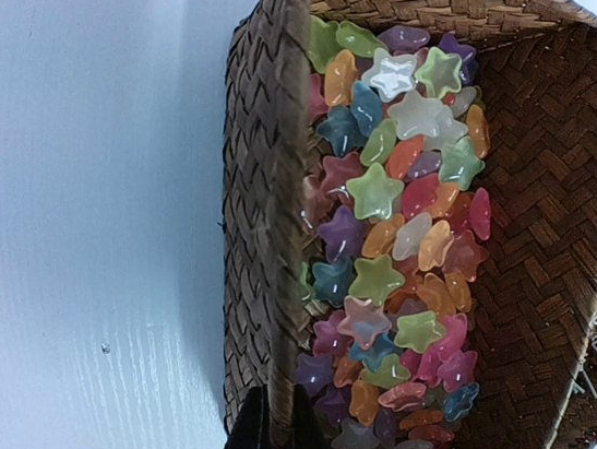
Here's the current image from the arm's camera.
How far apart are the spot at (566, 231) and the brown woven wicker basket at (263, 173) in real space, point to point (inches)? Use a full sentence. The Euclidean distance from the spot at (566, 231) to the brown woven wicker basket at (263, 173) measures 4.3 inches.
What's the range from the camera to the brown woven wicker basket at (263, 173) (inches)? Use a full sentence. The brown woven wicker basket at (263, 173) sits 3.0 inches from the camera.
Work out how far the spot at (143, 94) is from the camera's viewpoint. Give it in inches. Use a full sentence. The camera sees the spot at (143, 94) at a depth of 4.5 inches.
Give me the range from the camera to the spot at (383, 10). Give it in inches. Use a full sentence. The spot at (383, 10) has a depth from the camera of 4.1 inches.
